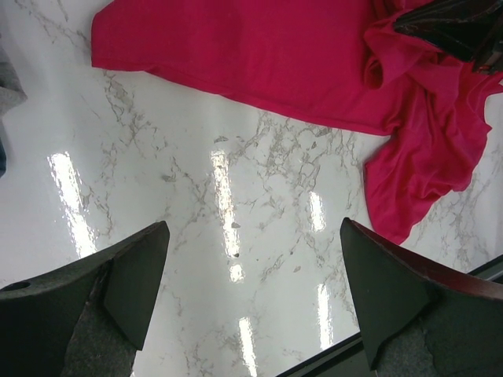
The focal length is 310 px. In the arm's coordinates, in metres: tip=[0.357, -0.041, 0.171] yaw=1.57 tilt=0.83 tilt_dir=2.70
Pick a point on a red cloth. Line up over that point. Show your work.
Red cloth: at (324, 62)
Where the gripper would land: (183, 186)
Offset right in the image ≈ 0.158 m
Offset up in the image ≈ 0.127 m
Image right, in the arm's axes = (cos(yaw), sin(yaw)) = (cos(1.57), sin(1.57)) = (0.001, 1.000)
Image up, in the arm's axes = (-sin(yaw), cos(yaw)) = (-1.000, 0.001)
Move = offset right × image right + offset up × image up = 0.158 × (0.001, 1.000) + 0.127 × (-1.000, 0.001) = (-0.127, 0.158) m
New position = tip + move = (0.357, -0.041) + (-0.127, 0.158) = (0.230, 0.117) m
Length of the move = √((-0.127)² + 0.158²) = 0.203 m
Already lined up (within 0.02 m)? 0.203 ≥ 0.02, so no
